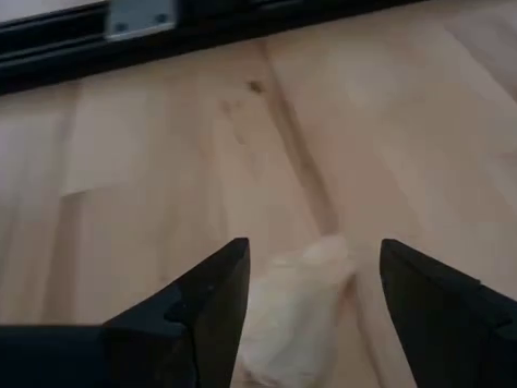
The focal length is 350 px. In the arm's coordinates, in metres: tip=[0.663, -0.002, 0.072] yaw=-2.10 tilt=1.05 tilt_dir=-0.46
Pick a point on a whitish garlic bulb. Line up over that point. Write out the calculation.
Whitish garlic bulb: pixel (291, 306)
Spot straight below the gripper: (328, 319)
Error right in the image ≈ -0.016 m
Error up in the image ≈ 0.006 m
Image right, in the arm's axes = (cos(yaw), sin(yaw)) = (cos(-2.10), sin(-2.10)) = (-0.505, -0.863)
Image up, in the arm's axes = (-sin(yaw), cos(yaw)) = (0.863, -0.505)
Move = error right * image right + error up * image up = -0.016 * (-0.505, -0.863) + 0.006 * (0.863, -0.505) = (0.013, 0.011) m
New position = tip + move = (0.663, -0.002) + (0.013, 0.011) = (0.676, 0.009) m
Distance to move = sqrt(0.013^2 + 0.011^2) = 0.017 m
Lined up already (within 0.02 m)? 0.017 < 0.02, so yes
